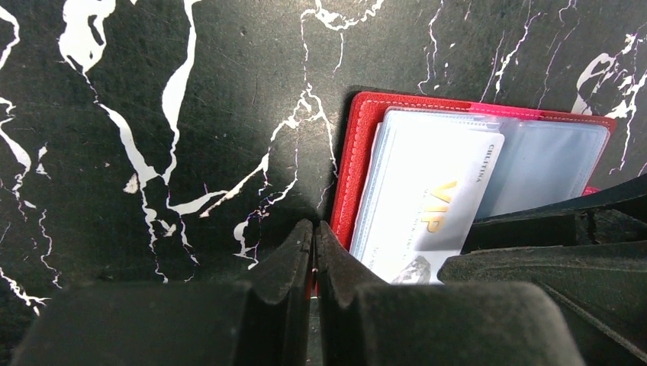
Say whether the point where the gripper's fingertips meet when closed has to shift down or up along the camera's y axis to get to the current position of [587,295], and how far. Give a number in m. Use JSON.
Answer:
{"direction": "down", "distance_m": 0.021}

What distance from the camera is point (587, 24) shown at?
14.8 centimetres

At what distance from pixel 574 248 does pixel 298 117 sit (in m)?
0.112

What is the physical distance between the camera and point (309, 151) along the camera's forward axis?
13.3 centimetres

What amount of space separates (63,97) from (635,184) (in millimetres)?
218

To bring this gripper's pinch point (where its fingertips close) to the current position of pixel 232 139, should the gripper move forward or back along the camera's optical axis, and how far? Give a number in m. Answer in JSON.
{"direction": "back", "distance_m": 0.028}

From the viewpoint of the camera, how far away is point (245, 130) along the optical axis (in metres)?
0.121

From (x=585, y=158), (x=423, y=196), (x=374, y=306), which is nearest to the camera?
(x=374, y=306)

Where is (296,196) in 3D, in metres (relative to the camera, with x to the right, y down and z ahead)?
(-0.009, 0.004, 0.141)

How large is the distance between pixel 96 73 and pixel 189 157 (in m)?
0.038

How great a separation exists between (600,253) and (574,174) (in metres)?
0.080

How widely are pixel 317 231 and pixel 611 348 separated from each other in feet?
0.377

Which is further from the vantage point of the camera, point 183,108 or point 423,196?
point 423,196

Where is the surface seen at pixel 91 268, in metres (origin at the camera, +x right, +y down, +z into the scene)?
(-0.088, 0.032, 0.127)

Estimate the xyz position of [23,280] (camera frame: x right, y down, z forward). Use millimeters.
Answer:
(-109, 35, 121)

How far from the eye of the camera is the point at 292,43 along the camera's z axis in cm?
11.3

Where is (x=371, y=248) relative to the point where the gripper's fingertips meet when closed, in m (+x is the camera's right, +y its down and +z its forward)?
(0.027, 0.011, 0.004)

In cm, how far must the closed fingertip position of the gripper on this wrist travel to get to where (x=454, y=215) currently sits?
6.8

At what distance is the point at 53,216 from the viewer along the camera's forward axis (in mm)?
114

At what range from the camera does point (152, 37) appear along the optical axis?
0.326 feet

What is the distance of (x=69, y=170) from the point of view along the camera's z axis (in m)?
0.109

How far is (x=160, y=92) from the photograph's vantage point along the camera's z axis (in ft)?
0.351

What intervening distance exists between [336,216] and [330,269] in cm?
5.9

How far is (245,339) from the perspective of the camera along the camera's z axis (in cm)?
4.1

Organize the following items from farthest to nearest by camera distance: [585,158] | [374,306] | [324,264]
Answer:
[585,158] → [324,264] → [374,306]

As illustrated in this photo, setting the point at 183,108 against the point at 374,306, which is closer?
the point at 374,306

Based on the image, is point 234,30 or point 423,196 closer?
point 234,30
